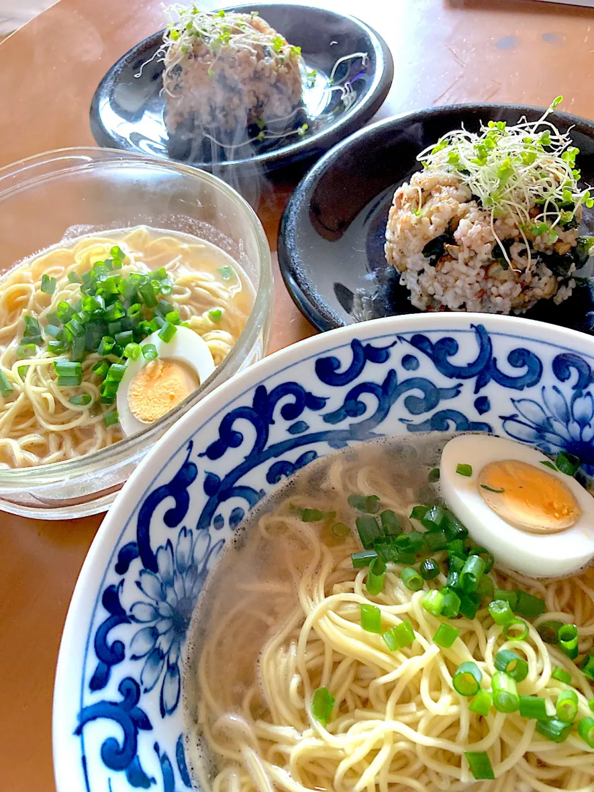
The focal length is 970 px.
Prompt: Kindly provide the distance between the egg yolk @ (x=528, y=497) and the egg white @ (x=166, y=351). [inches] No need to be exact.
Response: roughly 7in

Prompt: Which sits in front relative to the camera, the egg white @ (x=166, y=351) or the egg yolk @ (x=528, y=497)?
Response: the egg yolk

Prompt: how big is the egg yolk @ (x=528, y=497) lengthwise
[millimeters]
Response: roughly 36mm

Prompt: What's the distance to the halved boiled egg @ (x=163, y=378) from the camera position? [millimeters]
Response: roughly 398mm

